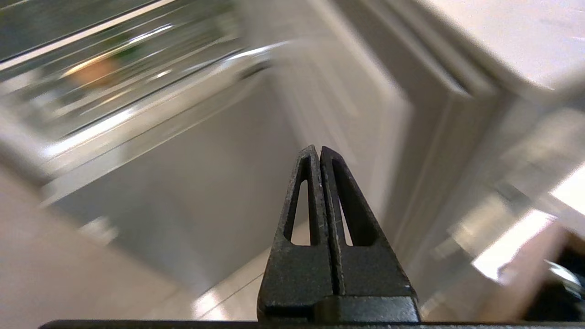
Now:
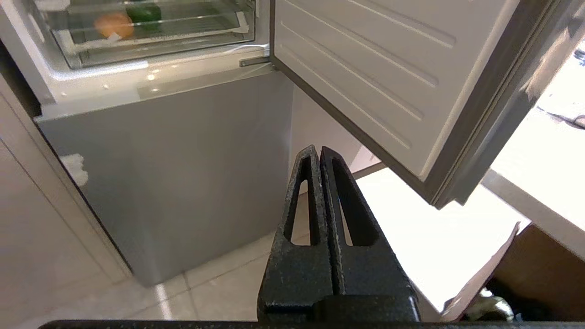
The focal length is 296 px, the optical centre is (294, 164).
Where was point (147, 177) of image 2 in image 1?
[169, 216]
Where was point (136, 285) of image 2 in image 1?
[187, 295]
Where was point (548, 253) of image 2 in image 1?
out of view
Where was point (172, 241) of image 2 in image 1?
[210, 258]
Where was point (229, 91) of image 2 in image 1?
[230, 115]
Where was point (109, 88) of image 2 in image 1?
[105, 146]
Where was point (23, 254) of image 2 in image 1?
[80, 298]
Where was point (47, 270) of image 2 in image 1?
[105, 304]
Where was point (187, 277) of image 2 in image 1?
[232, 280]
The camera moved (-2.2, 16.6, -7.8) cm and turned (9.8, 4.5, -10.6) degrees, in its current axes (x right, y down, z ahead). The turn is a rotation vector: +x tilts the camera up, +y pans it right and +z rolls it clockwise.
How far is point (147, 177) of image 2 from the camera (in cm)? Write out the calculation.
In image 1: (169, 216)
Lens distortion: small
Without the rotation = (169, 216) rotated by (-9.8, -4.5, 10.6) degrees = (122, 245)
Parallax in y = 245 - 177 = 68 px
Pixels from centre = 245 - 164 = 81 px
Depth = (focal length * move down - pixels from centre * move ahead) / parallax = (296 * 16.6 - 81 * (-7.8)) / 68 = (4913.6 - (-631.8)) / 68 = 5545.4 / 68 = 81.5 cm
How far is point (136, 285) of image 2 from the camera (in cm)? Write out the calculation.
In image 1: (187, 295)
Lens distortion: small
Without the rotation = (187, 295) rotated by (-9.8, -4.5, 10.6) degrees = (118, 339)
Parallax in y = 339 - 285 = 54 px
Pixels from centre = 339 - 164 = 175 px
Depth = (focal length * move down - pixels from centre * move ahead) / parallax = (296 * 16.6 - 175 * (-7.8)) / 54 = (4913.6 - (-1365)) / 54 = 6278.6 / 54 = 116.3 cm
